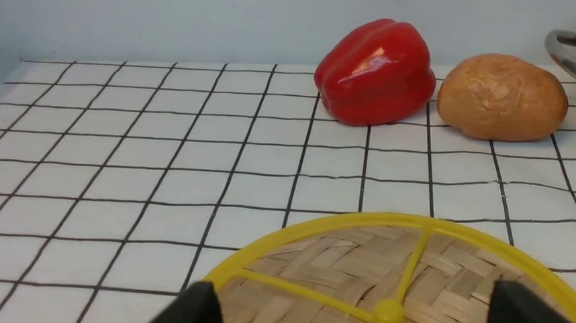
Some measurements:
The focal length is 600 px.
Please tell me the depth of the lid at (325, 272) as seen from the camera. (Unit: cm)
33.7 centimeters
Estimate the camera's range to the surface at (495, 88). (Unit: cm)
42.2 centimeters
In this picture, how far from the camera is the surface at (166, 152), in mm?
466 millimeters
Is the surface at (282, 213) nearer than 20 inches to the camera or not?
yes
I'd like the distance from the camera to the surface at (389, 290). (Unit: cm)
32.1 centimeters
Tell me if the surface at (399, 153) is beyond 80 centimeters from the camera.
no
